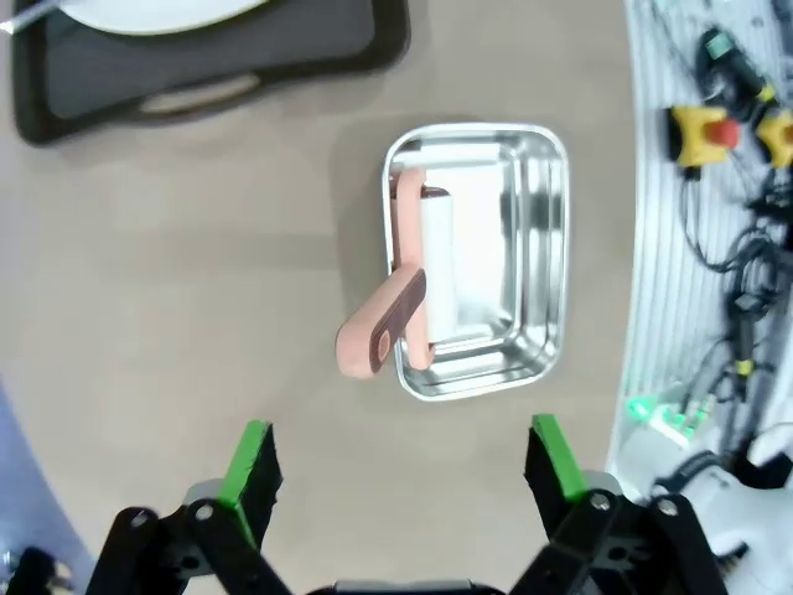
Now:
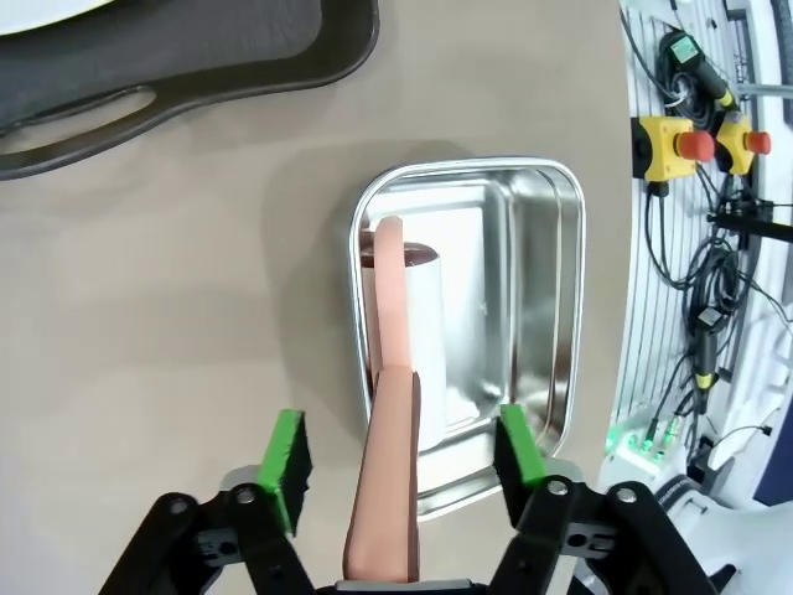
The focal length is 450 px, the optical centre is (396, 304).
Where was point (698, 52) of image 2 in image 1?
[731, 48]
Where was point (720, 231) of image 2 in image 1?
[760, 221]
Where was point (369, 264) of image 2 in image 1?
[395, 196]
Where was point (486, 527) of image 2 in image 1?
[500, 447]
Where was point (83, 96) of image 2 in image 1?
[206, 76]
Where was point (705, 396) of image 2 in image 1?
[744, 382]
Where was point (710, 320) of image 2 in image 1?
[745, 304]
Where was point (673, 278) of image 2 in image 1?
[709, 261]
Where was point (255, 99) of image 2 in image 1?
[328, 84]
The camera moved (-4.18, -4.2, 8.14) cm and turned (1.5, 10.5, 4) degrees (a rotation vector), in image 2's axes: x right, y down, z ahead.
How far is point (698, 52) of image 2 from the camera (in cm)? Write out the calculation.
Same point in image 1: (731, 48)
Lens distortion: too large to triangulate
Depth by eye ≈ 43.1 cm
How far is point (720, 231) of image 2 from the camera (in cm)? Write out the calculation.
Same point in image 1: (760, 221)
Lens distortion: too large to triangulate
Depth by eye ≈ 62.0 cm
